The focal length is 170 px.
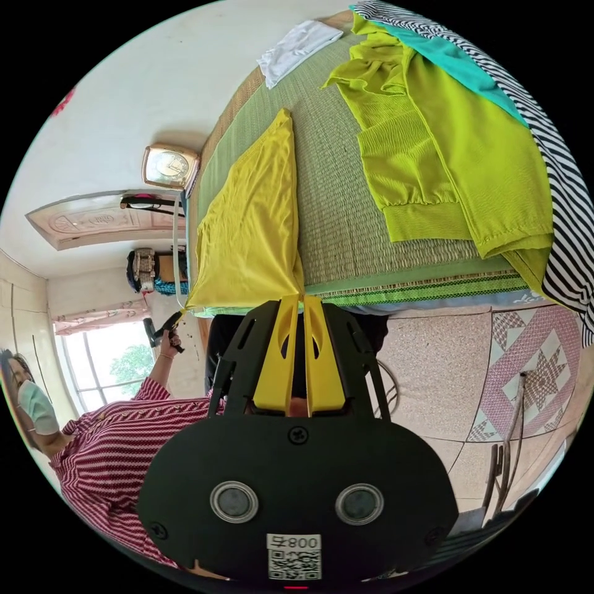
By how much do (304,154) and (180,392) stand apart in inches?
139.03

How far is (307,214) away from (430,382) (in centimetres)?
77.0

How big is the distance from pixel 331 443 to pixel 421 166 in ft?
0.654

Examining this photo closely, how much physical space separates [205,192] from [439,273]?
893mm

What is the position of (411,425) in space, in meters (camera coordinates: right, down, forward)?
(0.537, 0.596, 0.607)

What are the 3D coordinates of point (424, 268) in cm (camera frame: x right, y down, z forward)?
(11.1, -3.0, 13.1)

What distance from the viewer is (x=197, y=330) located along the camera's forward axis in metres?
2.727

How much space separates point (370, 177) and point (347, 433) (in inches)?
7.83

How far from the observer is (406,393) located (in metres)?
0.634

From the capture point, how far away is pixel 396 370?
2.180 feet

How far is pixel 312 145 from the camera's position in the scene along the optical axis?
0.208 meters

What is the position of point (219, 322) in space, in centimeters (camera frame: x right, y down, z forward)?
(-29.6, 7.6, 59.4)

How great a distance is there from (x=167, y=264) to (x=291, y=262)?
8.262 feet

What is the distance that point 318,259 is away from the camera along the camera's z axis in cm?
22.2

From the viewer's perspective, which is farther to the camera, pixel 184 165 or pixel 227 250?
pixel 184 165

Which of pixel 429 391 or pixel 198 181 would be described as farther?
pixel 198 181

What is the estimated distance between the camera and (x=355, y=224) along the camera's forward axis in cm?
18.0

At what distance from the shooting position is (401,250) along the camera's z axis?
14.5 cm

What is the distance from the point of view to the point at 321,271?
8.62 inches

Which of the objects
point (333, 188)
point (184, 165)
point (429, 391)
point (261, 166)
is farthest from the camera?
point (184, 165)

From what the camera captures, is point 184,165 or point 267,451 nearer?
point 267,451

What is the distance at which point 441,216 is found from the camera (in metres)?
0.105

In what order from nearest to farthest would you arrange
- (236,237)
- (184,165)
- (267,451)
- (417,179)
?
(267,451)
(417,179)
(236,237)
(184,165)
